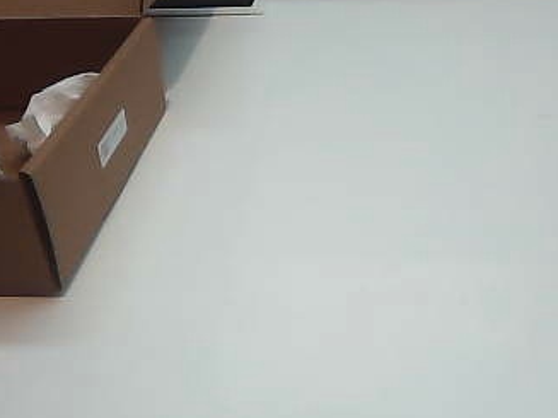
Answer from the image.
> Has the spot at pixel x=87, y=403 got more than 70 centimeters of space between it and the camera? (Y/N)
N.
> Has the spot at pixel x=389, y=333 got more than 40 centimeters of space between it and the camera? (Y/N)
N.
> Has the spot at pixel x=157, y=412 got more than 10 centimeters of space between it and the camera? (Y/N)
Y.
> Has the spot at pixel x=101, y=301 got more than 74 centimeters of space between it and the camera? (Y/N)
N.
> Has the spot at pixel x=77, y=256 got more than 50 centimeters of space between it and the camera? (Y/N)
N.
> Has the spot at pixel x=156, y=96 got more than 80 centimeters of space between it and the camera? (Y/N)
N.
